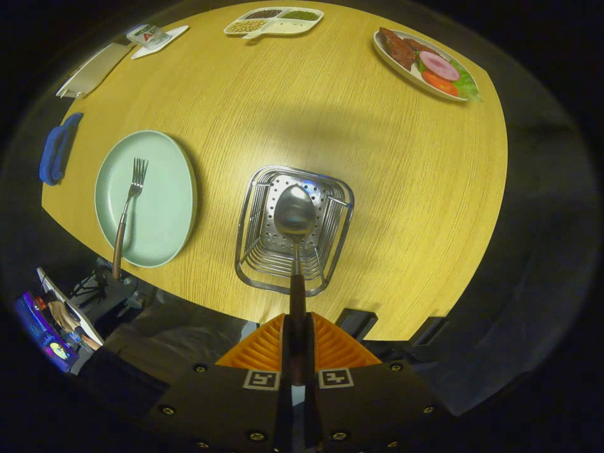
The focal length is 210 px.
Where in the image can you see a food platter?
(425,63)

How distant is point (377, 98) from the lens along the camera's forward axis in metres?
0.206

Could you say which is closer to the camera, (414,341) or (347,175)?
(347,175)

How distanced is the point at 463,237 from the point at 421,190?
0.392 feet

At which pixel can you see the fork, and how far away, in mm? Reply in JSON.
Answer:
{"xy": [133, 192], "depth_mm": 217}

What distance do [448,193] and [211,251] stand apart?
33.8 centimetres

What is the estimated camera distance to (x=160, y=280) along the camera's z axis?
0.847ft

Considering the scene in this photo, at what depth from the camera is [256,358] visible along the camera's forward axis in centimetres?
8.1

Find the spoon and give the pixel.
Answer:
(294, 217)

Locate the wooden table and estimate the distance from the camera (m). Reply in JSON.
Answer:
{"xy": [390, 189], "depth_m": 0.234}

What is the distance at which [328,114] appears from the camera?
214 millimetres

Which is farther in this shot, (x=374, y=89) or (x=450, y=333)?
(x=450, y=333)

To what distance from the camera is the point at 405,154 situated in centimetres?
22.4

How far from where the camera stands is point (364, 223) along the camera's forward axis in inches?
9.58

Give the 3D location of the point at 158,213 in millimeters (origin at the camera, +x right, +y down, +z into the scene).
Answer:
(-194, -22, 232)

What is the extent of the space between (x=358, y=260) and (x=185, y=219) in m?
0.227

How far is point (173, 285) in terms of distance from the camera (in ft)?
0.853

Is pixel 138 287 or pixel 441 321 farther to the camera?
pixel 138 287

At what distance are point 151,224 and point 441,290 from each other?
0.464 metres

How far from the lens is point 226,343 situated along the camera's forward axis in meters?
0.425

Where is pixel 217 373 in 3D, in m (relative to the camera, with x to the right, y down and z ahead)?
(-0.035, 0.070, 0.059)

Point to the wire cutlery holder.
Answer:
(264, 189)

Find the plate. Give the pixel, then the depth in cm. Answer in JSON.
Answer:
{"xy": [163, 195], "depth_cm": 22.6}
